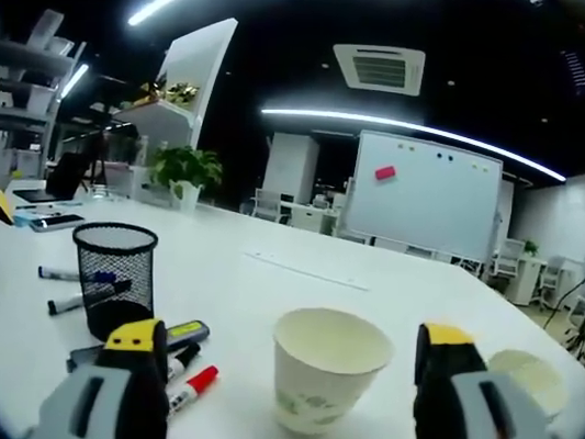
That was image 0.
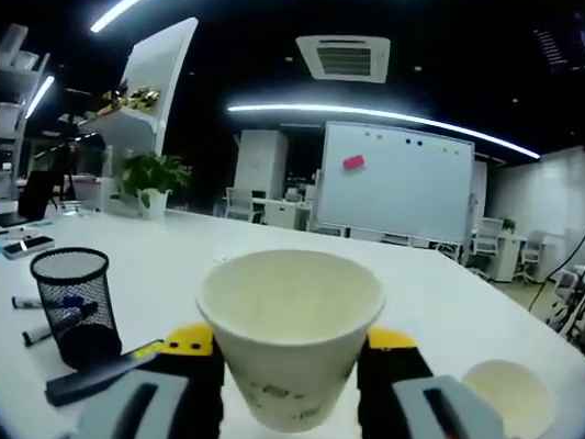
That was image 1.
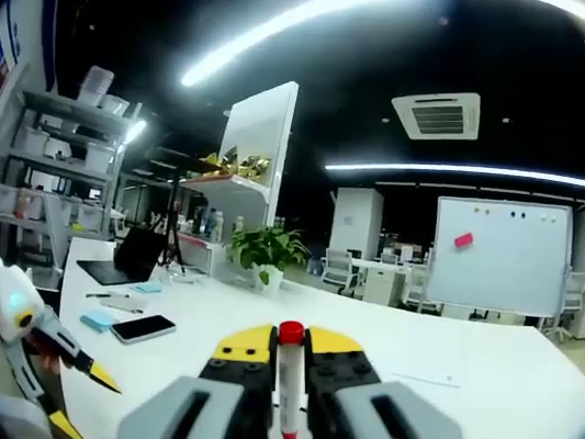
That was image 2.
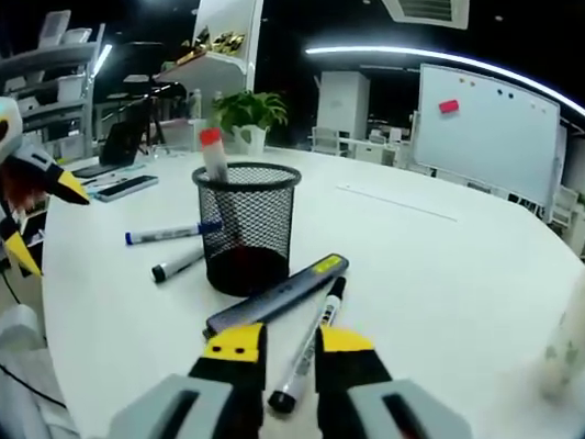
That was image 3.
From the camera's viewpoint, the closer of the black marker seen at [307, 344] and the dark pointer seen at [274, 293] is the black marker.
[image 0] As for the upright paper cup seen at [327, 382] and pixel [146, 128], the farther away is pixel [146, 128].
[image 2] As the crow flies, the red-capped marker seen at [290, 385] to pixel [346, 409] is 0.3 feet.
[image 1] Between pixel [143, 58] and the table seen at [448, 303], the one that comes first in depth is the table seen at [448, 303].
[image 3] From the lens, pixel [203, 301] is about 0.6 feet away.
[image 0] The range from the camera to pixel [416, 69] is 5.9 feet.
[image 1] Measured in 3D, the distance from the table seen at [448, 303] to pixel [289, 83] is 12.0 feet.
